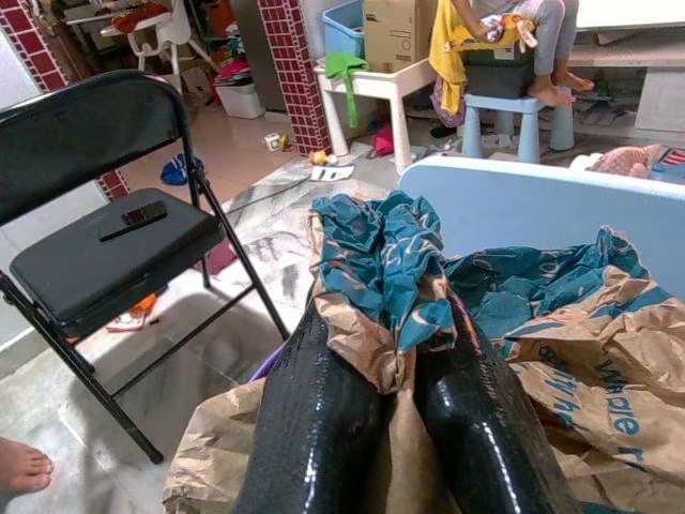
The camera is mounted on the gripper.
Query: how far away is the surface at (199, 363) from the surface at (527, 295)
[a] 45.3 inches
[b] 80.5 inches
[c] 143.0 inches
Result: a
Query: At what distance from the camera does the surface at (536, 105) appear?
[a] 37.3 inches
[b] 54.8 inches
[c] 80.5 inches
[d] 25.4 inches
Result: b
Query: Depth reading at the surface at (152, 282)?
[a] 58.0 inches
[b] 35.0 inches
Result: b
